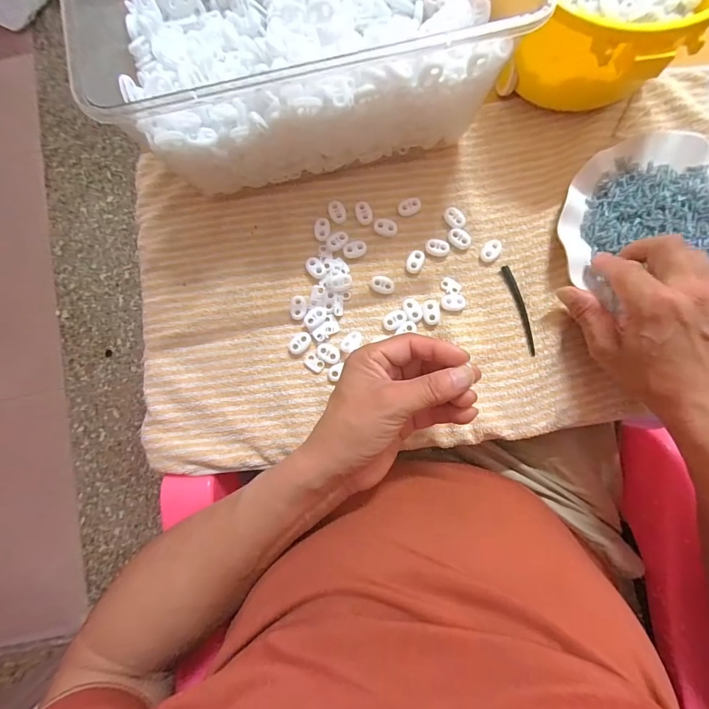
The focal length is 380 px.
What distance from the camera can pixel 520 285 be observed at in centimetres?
35.0

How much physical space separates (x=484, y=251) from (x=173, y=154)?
273 mm

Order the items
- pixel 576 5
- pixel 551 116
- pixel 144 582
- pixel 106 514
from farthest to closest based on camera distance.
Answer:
pixel 106 514 > pixel 551 116 > pixel 576 5 > pixel 144 582

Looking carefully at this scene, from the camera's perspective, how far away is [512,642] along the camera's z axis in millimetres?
216

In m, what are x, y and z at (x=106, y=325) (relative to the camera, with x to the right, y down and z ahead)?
(-0.592, -0.068, 0.901)

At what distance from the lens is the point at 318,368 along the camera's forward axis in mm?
347

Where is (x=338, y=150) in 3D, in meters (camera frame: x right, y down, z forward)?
(-0.014, -0.178, 0.330)

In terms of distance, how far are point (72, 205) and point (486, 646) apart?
47.39 inches

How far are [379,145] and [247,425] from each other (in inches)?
10.82

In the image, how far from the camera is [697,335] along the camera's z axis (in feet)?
0.841

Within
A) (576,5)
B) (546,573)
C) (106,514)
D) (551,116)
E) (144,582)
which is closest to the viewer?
(546,573)

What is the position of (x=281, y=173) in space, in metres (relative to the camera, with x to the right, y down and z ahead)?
(-0.067, -0.166, 0.347)

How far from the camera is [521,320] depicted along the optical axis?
1.138 ft

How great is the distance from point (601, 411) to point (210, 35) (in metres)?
0.458

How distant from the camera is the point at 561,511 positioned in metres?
0.365

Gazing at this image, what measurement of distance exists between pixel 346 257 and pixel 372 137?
102 mm

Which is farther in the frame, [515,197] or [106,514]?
[106,514]

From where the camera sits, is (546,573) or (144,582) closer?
(546,573)

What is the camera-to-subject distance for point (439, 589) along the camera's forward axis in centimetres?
23.7

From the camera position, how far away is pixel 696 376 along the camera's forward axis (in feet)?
0.862

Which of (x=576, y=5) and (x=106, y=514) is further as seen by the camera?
(x=106, y=514)

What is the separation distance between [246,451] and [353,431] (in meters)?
0.145

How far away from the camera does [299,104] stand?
264 mm
